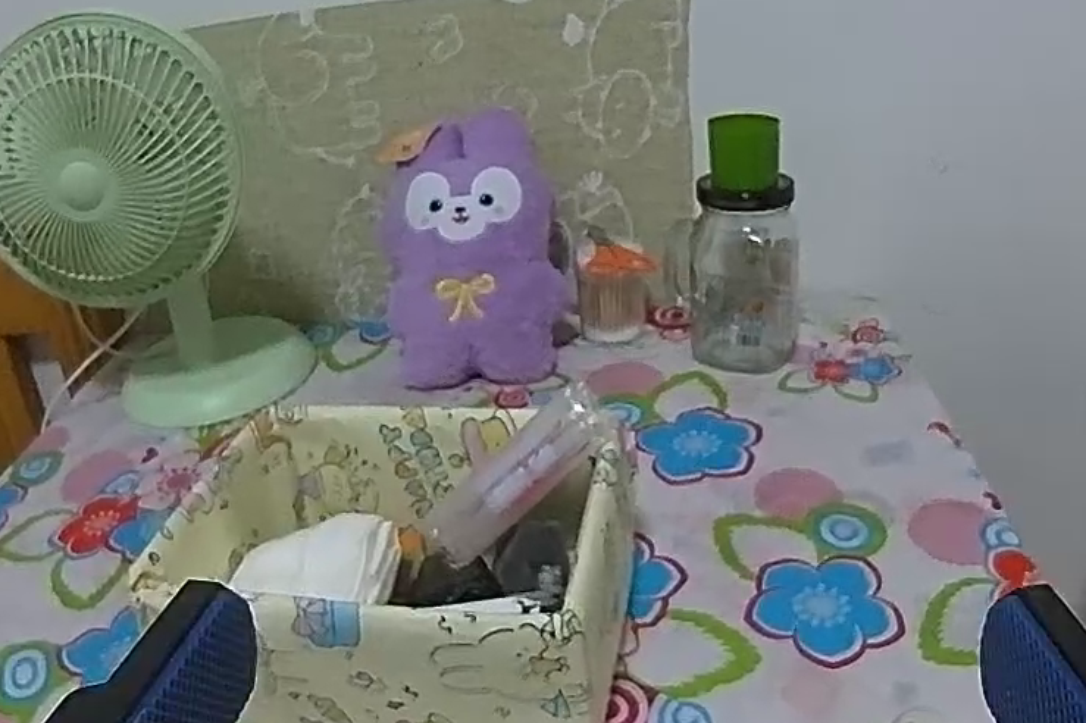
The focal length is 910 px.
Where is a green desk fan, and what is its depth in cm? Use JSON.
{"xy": [96, 128], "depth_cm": 50.5}
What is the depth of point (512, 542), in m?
0.411
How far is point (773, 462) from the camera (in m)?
0.566
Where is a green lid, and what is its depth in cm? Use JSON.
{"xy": [741, 141], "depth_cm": 61.4}
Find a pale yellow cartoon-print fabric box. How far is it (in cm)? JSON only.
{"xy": [495, 686], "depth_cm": 32.2}
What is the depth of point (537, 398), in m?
0.656
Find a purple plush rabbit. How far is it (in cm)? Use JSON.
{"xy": [479, 294], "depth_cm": 65.9}
